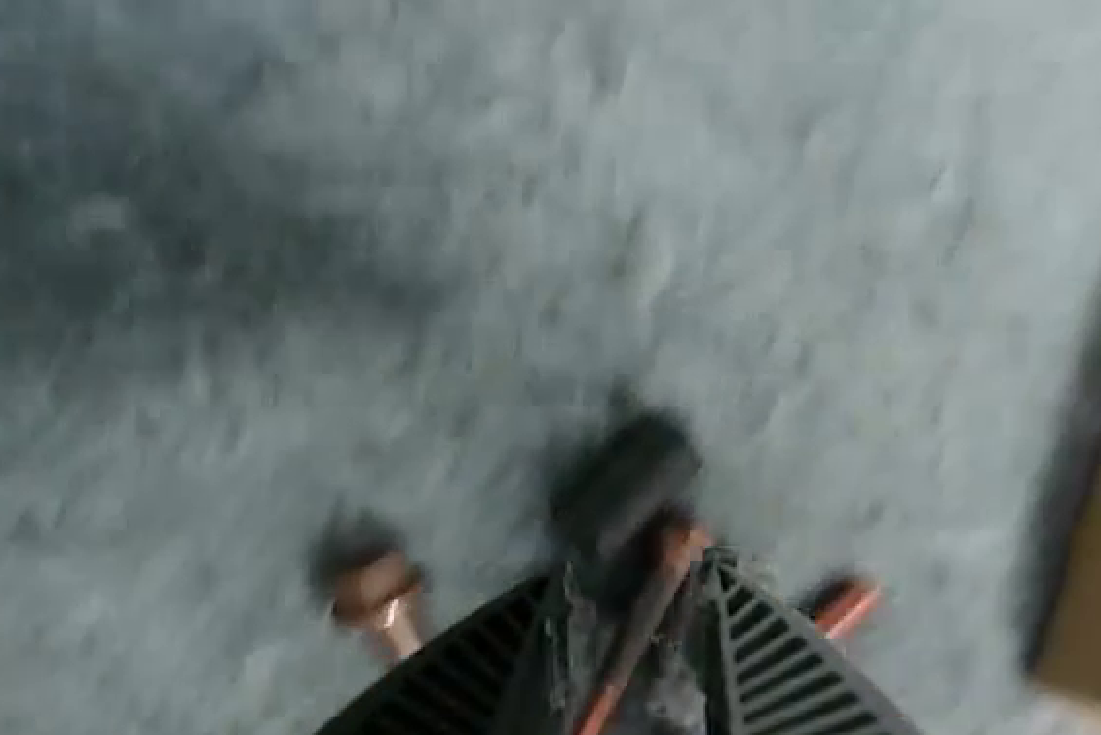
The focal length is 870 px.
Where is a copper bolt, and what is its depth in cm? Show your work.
Location: (377, 595)
Edges: (333, 604), (419, 607)
Apparent size = √((419 - 333)² + (607 - 604)²) = 86 px
Physical size ≈ 1.6 cm
Depth = focal length · physical size / apparent size = 870 · 1.6 / 86 = 16.2 cm
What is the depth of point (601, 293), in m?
0.199
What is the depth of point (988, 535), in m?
0.255
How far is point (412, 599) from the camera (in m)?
0.168
